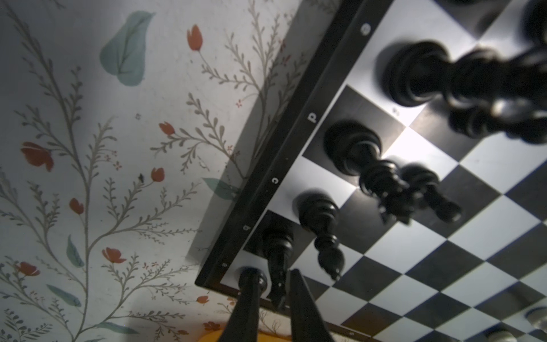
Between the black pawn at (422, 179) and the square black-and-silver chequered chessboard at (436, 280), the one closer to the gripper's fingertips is the black pawn.
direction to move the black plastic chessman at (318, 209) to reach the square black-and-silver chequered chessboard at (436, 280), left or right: right
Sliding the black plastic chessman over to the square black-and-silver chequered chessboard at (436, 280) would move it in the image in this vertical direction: down.
